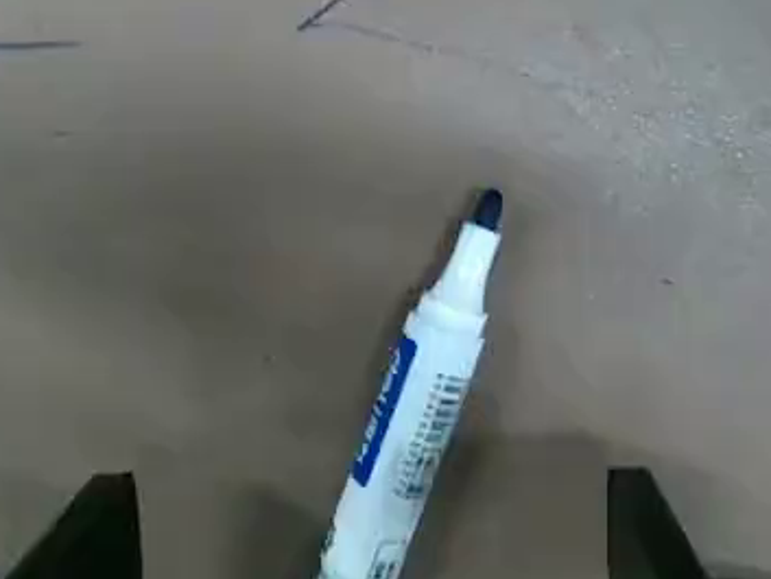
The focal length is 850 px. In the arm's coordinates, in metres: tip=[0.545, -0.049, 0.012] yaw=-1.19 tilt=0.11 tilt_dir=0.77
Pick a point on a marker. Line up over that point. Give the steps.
Marker: pixel (400, 420)
Going straight down, the gripper lands at: (380, 481)
Gap right in the picture ≈ 0.004 m
Gap up in the picture ≈ 0.012 m
Picture right, in the arm's axes = (cos(yaw), sin(yaw)) = (cos(-1.19), sin(-1.19)) = (0.372, -0.928)
Picture up, in the arm's axes = (-sin(yaw), cos(yaw)) = (0.928, 0.372)
Move = gap right × picture right + gap up × picture up = 0.004 × (0.372, -0.928) + 0.012 × (0.928, 0.372) = (0.013, 0.001) m
Goal = tip + move = (0.545, -0.049) + (0.013, 0.001) = (0.558, -0.048) m
Distance to move = √(0.013² + 0.001²) = 0.013 m
Already lined up (within 0.02 m)? 0.013 < 0.02, so yes
